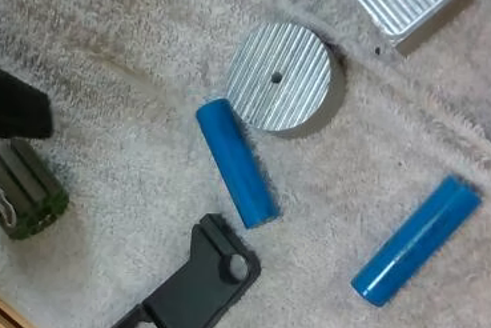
length (the blue cylinder at (450, 206))	65 millimetres
measured depth of the blue cylinder at (450, 206)	350 millimetres
